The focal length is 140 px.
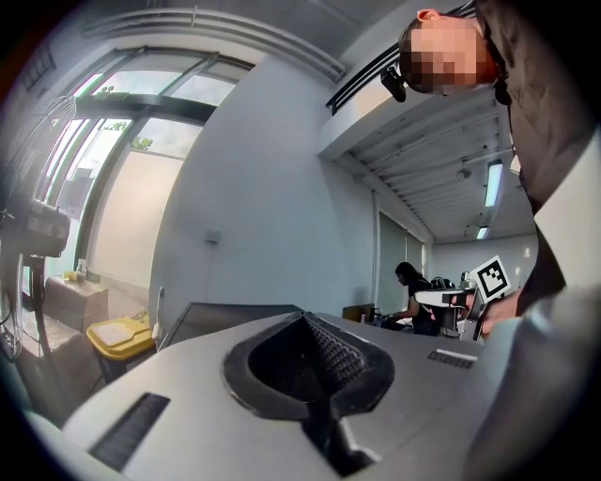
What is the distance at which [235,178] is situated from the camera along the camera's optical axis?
39.94 inches

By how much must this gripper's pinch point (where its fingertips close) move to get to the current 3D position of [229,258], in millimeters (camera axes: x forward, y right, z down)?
(839, -511, 68)

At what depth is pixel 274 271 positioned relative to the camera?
112.1cm

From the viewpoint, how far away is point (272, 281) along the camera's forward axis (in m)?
1.10

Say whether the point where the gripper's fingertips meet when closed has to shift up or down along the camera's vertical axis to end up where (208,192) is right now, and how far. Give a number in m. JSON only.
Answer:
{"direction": "up", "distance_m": 0.420}

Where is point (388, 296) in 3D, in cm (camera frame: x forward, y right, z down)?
(231.7, 166.7, 102.8)

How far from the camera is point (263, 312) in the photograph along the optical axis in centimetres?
68.6

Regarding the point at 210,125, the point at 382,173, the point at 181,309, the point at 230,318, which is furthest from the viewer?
the point at 382,173

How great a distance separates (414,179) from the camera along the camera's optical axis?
6.078ft

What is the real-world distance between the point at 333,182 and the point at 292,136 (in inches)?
28.20

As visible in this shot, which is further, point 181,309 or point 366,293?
point 366,293

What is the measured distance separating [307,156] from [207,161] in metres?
1.03

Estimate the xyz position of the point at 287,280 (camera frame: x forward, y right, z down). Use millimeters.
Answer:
(1172, -102, 327)

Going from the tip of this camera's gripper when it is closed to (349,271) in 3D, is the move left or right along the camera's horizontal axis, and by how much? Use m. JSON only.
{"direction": "right", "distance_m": 0.581}

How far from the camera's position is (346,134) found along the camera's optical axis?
116.9 cm

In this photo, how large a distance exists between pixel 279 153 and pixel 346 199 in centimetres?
96.3

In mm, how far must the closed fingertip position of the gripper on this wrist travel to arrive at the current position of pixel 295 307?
812

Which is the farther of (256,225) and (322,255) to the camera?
(322,255)

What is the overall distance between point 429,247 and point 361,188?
13.329ft

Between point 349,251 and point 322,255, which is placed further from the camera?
point 349,251

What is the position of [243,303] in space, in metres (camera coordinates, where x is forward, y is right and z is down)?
(0.966, -0.419, 0.463)

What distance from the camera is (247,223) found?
104.3 cm

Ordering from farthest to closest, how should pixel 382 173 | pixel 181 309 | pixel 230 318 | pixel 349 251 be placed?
pixel 382 173 → pixel 349 251 → pixel 181 309 → pixel 230 318

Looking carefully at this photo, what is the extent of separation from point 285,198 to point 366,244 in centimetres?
129.1

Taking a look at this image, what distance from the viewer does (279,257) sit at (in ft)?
3.78

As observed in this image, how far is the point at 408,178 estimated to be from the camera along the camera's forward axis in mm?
1851

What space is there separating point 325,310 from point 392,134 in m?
2.13
